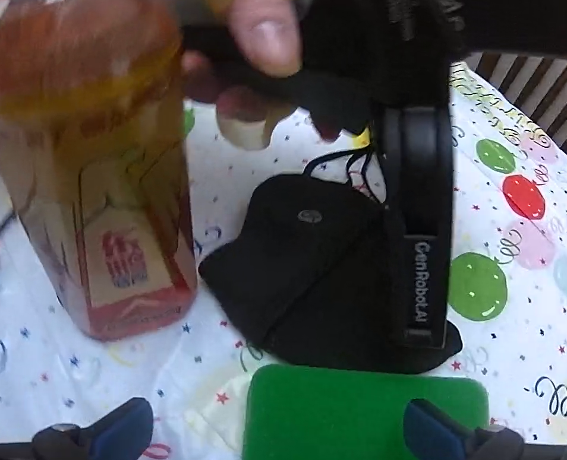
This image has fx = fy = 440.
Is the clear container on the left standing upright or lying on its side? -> standing upright
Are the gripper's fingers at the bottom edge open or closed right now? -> The gripper is open, with its two fingertips spread apart.
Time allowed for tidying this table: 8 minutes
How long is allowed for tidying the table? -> 8 minutes
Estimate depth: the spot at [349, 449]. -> 6.2 in
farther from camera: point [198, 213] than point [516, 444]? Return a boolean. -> True
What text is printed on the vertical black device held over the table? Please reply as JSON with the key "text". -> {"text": "GenRobot.AI"}
